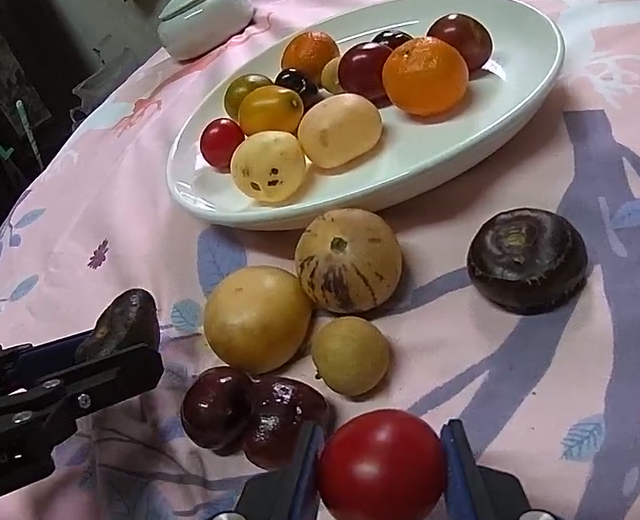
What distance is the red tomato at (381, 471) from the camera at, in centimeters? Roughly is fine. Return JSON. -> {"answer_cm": 10}
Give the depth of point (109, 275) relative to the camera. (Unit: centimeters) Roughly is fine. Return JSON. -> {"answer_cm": 31}
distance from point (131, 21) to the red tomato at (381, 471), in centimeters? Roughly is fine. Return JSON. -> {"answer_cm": 172}
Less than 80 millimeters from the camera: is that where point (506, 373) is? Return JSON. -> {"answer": false}
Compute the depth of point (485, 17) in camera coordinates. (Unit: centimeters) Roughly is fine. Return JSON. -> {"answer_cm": 29}
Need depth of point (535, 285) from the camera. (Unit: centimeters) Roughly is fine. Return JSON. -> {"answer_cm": 15}
